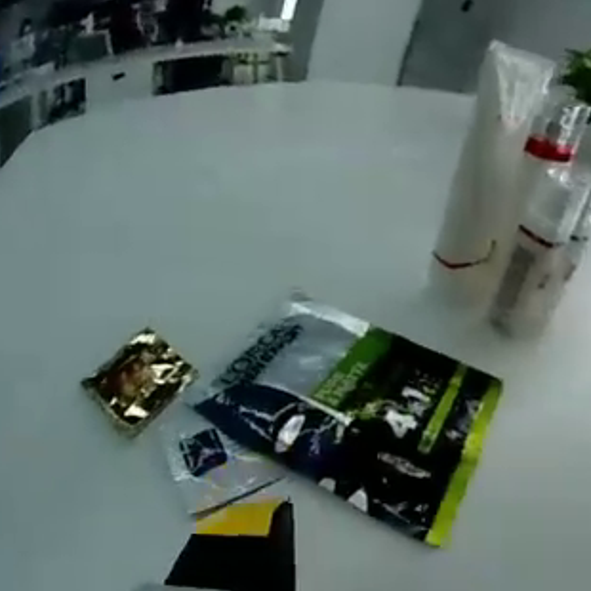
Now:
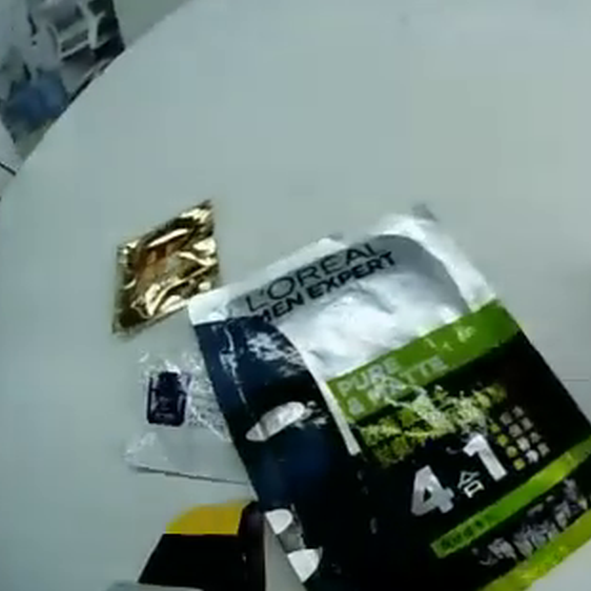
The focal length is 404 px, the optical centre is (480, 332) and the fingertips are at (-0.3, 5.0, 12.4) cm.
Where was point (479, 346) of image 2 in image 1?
[376, 349]
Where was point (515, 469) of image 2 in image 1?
[433, 395]
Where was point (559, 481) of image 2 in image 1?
[457, 392]
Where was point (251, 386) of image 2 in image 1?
[261, 421]
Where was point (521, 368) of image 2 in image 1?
[405, 351]
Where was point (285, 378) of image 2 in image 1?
[281, 407]
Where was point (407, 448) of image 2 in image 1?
[373, 408]
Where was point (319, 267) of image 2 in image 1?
[260, 345]
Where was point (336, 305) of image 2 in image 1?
[286, 359]
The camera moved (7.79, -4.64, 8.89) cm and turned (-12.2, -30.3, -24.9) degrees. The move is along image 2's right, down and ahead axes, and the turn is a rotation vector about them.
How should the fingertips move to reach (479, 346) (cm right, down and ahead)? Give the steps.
Same point in image 1: (376, 349)
Lens distortion: small
With the camera's turn undone = (376, 349) rotated by (12.2, 30.3, 24.9) degrees = (611, 264)
Shift in x = 611 - 479 = 132 px
Pixels from centre = 611 - 480 = 131 px
Depth = (focal length * move right - pixels from centre * move ahead) / shift = (404 * 7.79 - 131 * 8.89) / 132 = (3147.16 - 1164.59) / 132 = 1982.57 / 132 = 15.0 cm
Right of the camera = (x - centre x) * depth / focal length = (479 - 480) * 15.0 / 404 = 0.0 cm
Down from the camera = (y - centre y) * depth / focal length = (346 - 332) * 15.0 / 404 = 0.5 cm
From the fingertips = (right, down, depth) - fingertips = (0.0, 0.5, 15.0) - (-0.3, 5.0, 12.4) = (0.3, -4.5, 2.6) cm
Between the fingers? no
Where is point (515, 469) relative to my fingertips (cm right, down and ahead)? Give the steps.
Same point in image 1: (433, 395)
Lens distortion: small
With the camera's turn undone = (433, 395) rotated by (12.2, 30.3, 24.9) degrees = (645, 332)
Shift in y = 332 - 469 = -137 px
Pixels from centre = 332 - 332 = 0 px
Depth = (focal length * move down - pixels from centre * move ahead) / shift = (404 * (-4.64) - 0 * 8.89) / (-137) = (-1874.56 - 0) / (-137) = -1874.56 / (-137) = 13.7 cm
Right of the camera ~ 1.2 cm
Down from the camera ~ 4.8 cm
From the fingertips = (right, down, depth) - fingertips = (1.2, 4.8, 13.7) - (-0.3, 5.0, 12.4) = (1.5, -0.2, 1.3) cm
Between the fingers? maybe
